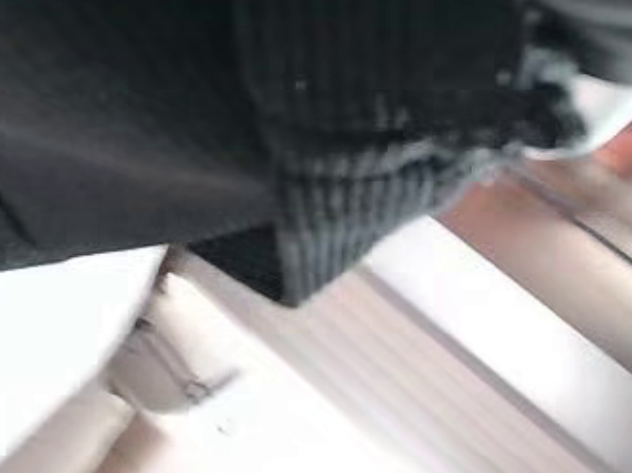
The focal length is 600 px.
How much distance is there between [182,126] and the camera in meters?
0.074

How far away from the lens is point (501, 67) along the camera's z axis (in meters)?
0.073

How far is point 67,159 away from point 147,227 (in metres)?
0.018

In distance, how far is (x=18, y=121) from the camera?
0.076m

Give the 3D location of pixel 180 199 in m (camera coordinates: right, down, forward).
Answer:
(-0.021, -0.006, 0.089)

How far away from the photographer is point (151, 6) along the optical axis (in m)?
0.067

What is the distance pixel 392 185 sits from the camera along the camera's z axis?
0.283ft

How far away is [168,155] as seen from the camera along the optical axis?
7.8 centimetres

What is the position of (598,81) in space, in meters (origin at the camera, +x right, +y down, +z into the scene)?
(0.036, -0.020, 0.080)

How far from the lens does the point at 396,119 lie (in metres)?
0.075

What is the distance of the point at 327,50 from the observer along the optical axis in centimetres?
7.1

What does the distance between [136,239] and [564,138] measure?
72 mm

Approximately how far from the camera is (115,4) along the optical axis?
66 millimetres

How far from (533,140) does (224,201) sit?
0.044m

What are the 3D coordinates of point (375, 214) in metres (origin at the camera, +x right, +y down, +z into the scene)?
(0.009, -0.003, 0.090)

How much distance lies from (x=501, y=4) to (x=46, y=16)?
52 mm
